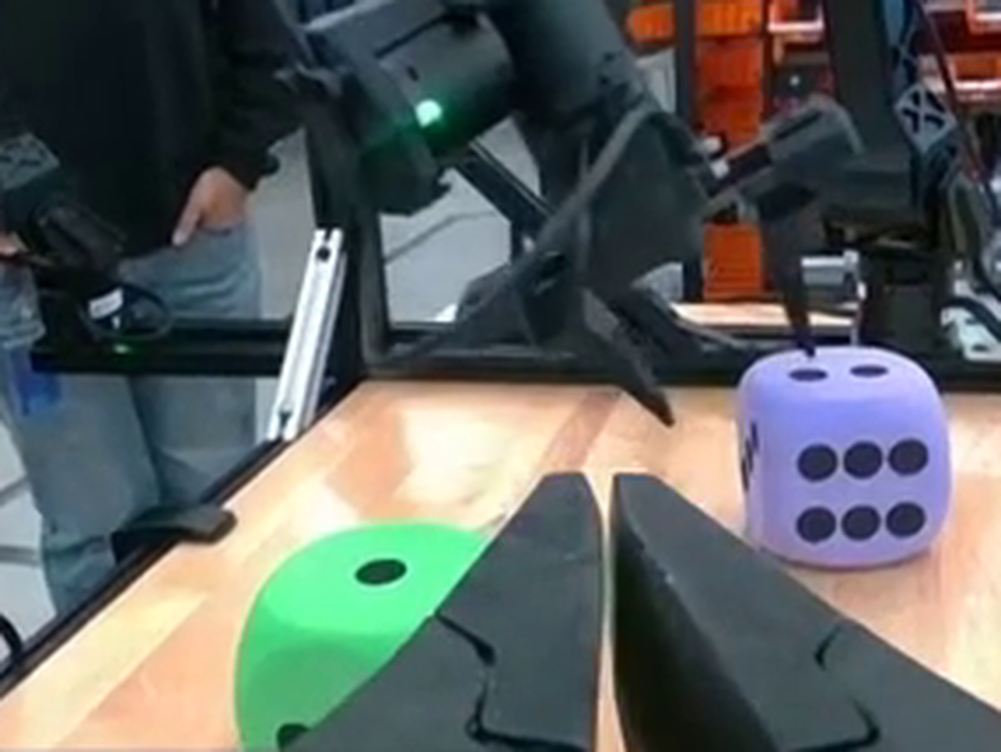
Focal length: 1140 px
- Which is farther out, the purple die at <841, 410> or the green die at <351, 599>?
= purple die
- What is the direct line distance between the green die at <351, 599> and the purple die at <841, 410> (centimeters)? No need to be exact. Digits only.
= 23
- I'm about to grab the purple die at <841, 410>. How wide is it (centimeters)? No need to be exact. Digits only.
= 9
